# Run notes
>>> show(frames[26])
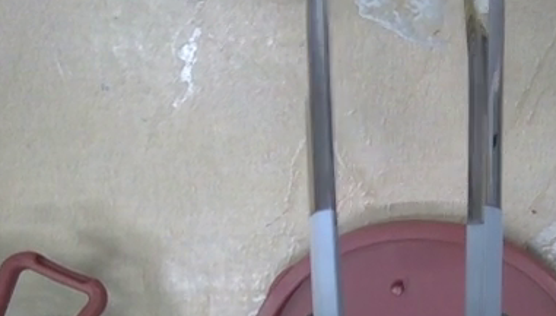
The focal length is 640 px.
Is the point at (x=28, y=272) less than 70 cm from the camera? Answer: Yes.
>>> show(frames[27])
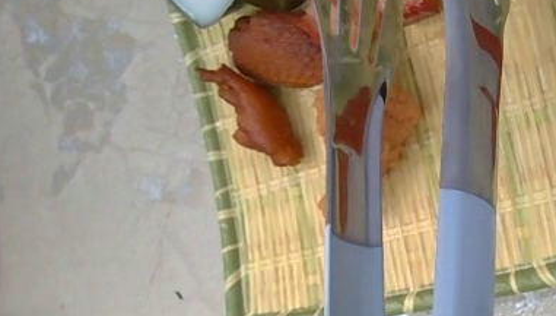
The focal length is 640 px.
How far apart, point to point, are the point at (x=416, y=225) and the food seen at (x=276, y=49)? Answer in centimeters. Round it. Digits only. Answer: 10
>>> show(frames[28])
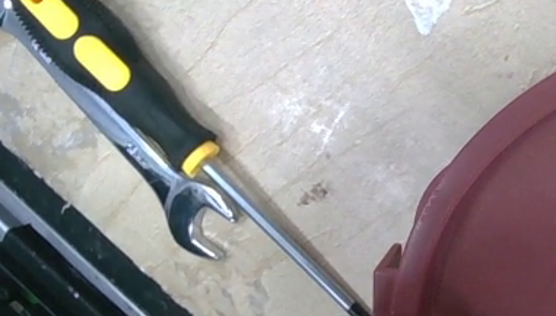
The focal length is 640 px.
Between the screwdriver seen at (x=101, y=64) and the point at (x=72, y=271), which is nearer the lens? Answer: screwdriver seen at (x=101, y=64)
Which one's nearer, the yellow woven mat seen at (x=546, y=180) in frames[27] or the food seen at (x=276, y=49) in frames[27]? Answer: yellow woven mat
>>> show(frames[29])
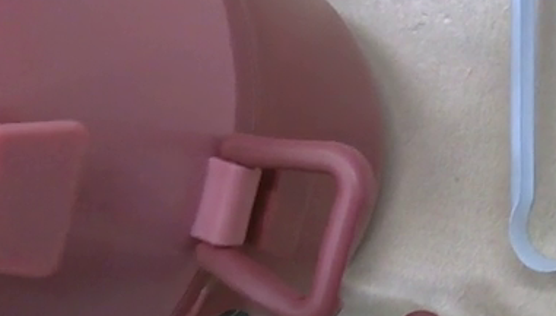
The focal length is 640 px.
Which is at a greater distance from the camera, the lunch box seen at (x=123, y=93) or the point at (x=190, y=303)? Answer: point at (x=190, y=303)
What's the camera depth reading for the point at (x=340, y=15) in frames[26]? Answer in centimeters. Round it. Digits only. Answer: 23
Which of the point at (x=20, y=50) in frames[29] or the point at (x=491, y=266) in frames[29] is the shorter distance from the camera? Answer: point at (x=20, y=50) in frames[29]
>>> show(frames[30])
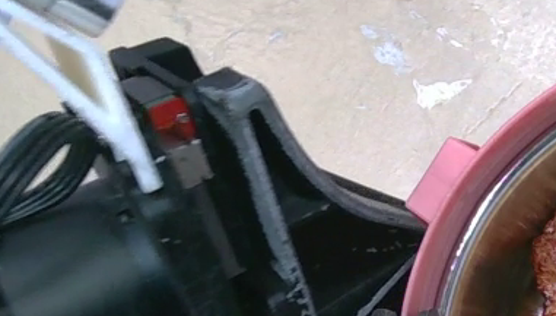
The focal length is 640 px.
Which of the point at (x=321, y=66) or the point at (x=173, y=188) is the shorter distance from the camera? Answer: point at (x=173, y=188)
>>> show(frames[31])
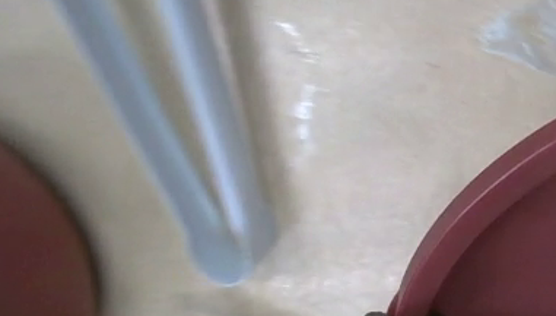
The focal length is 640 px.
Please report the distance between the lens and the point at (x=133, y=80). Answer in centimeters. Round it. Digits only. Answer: 25
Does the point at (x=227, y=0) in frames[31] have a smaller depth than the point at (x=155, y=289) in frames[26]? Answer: Yes.
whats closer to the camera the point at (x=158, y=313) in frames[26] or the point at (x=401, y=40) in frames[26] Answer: point at (x=401, y=40) in frames[26]
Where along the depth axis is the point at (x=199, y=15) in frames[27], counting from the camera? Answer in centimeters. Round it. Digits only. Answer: 30
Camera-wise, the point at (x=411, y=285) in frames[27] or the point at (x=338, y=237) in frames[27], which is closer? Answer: point at (x=338, y=237) in frames[27]
